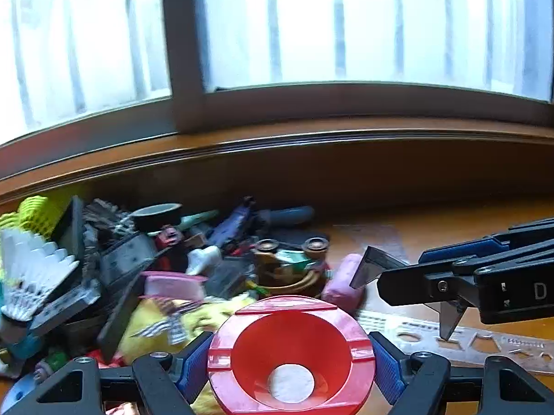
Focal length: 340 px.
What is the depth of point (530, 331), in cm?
22.1
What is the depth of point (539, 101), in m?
0.469
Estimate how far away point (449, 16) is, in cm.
50.0
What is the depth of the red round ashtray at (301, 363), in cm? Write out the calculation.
Real size ≈ 6.2 cm
Opposite edges: (207, 363), (374, 363)
Size in pixels = 374 - 207 = 167 px
Depth = focal length * real size / size in pixels = 340 * 6.2 / 167 = 12.6 cm
